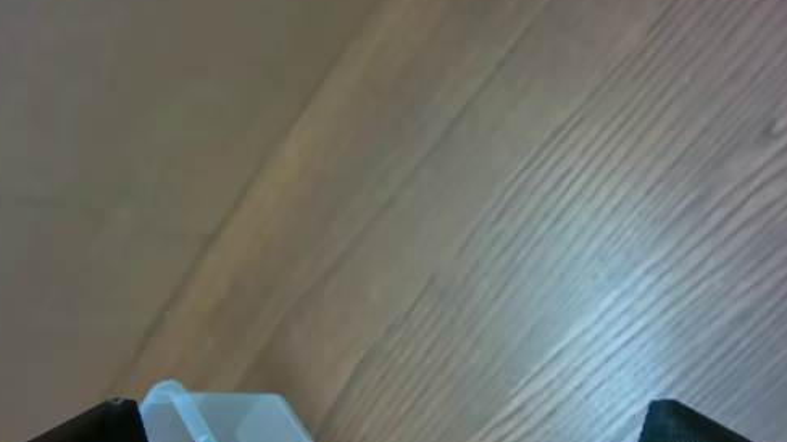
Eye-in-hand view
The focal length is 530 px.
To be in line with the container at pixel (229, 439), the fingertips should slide 13.3 centimeters left.
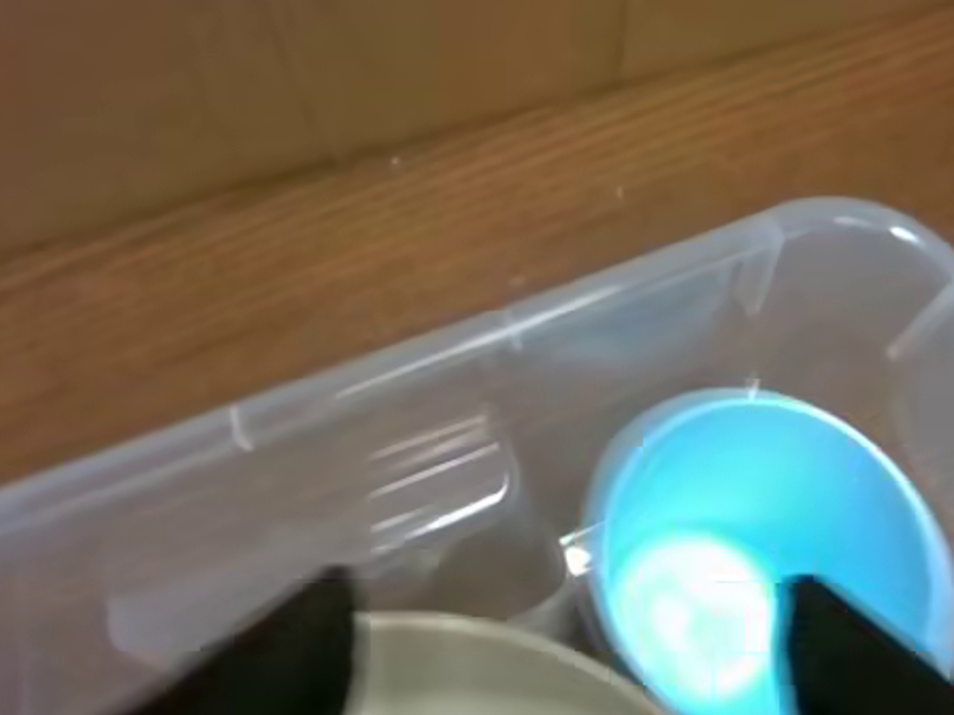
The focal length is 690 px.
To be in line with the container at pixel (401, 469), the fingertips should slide 3.6 centimeters left.
